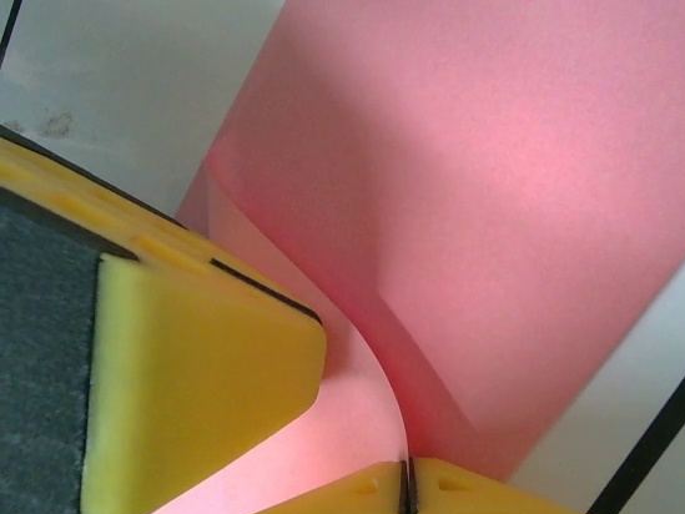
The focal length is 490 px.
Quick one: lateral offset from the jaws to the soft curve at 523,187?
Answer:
right 0.8 in
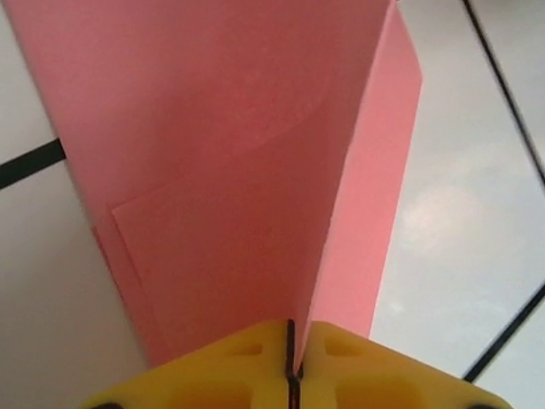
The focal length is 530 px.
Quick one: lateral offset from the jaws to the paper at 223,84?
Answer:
left 0.6 in
